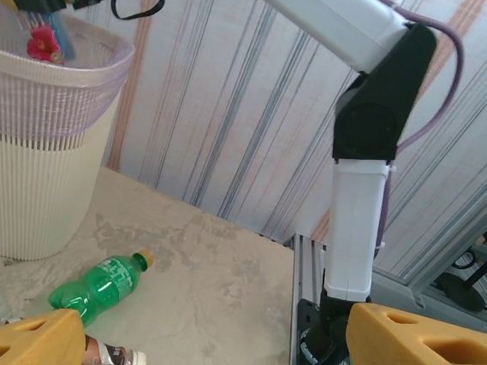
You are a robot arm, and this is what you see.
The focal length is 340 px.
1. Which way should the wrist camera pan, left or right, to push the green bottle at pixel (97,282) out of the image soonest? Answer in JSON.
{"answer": "right"}
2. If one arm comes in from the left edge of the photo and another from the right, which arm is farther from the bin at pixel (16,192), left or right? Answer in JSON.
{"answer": "right"}
